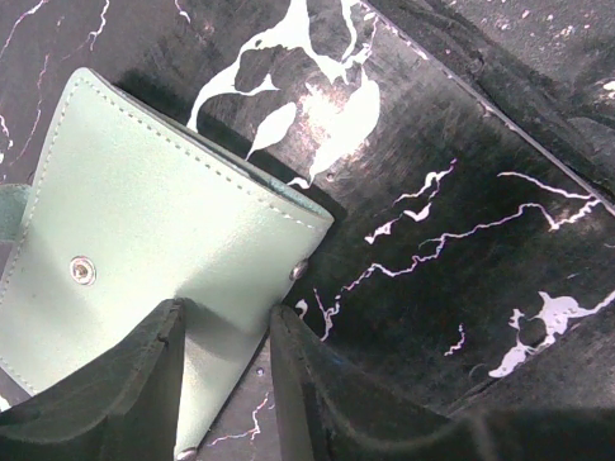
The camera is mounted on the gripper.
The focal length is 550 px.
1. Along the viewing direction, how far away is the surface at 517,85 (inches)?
Approx. 5.2 in
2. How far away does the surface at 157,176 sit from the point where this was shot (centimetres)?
Approx. 13.8 cm
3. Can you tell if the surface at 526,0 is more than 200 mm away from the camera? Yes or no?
No
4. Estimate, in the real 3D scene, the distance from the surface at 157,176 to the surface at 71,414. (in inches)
Approx. 3.1 in
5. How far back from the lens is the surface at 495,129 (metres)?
Approx. 0.125 m
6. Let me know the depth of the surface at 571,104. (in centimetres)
Approx. 13.4 cm
